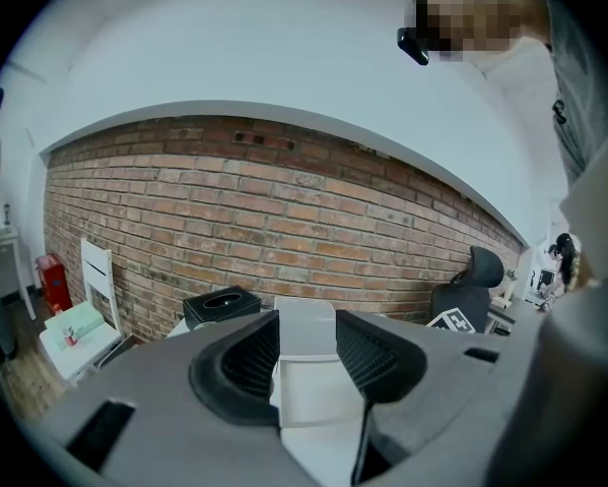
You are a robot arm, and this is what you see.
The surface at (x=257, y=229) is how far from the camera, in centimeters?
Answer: Its depth is about 51.7 cm.
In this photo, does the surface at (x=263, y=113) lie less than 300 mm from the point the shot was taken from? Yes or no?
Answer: no
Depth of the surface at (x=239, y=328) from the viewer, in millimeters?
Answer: 84 mm from the camera.
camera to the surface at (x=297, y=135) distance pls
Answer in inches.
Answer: It's roughly 18.6 in from the lens.
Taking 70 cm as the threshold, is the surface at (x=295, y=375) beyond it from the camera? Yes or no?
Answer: no
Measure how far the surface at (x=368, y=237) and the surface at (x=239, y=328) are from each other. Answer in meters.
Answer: Somewhere around 0.574 m.
